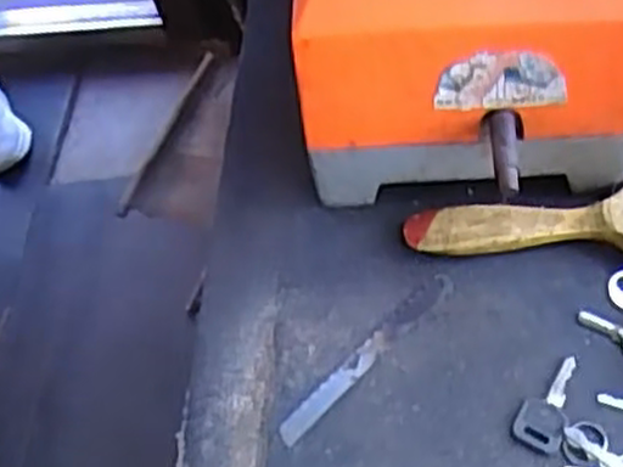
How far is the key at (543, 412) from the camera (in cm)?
40.1
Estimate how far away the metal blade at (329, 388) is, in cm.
40.8
